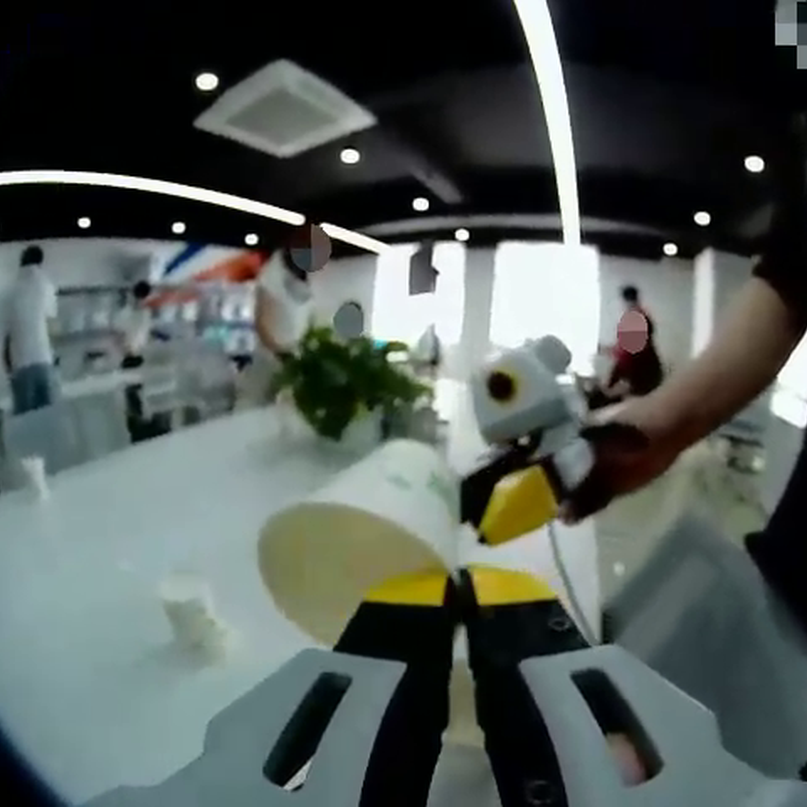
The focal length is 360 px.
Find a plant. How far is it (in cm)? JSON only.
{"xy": [337, 379], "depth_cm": 72.6}
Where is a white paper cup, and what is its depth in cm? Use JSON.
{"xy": [382, 525], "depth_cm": 9.3}
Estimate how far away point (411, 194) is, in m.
3.909
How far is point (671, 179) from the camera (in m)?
2.555
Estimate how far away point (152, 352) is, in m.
1.973
